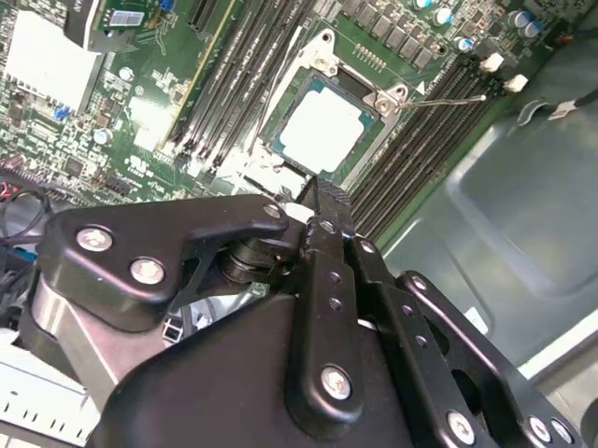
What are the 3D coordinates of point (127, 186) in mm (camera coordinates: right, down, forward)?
(-122, -25, 265)

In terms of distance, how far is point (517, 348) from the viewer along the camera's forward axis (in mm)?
147

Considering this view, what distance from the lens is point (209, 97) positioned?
9.16 inches

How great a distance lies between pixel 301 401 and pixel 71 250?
0.05 meters

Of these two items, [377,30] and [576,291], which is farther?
[377,30]

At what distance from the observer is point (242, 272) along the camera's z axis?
0.367ft

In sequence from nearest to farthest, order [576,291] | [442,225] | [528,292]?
1. [576,291]
2. [528,292]
3. [442,225]

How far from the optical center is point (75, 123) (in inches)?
9.61

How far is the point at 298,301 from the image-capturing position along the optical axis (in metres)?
0.09

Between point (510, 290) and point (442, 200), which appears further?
point (442, 200)

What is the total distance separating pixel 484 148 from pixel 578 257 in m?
0.12

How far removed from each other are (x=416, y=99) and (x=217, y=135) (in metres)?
0.13

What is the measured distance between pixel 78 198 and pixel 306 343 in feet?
0.85

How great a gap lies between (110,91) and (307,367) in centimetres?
23.5

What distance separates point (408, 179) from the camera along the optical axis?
25.7 cm

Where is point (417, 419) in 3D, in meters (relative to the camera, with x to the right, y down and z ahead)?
(0.023, 0.038, 0.070)

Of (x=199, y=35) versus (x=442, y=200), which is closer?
(x=199, y=35)

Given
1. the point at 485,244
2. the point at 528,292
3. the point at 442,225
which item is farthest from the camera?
the point at 442,225

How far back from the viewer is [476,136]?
246 mm

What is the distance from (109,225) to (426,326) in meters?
0.08

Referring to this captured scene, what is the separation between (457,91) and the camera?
23.1 cm

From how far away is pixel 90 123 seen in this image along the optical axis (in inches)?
9.62

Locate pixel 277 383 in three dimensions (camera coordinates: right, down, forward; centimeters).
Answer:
(-0.4, 2.9, 6.7)
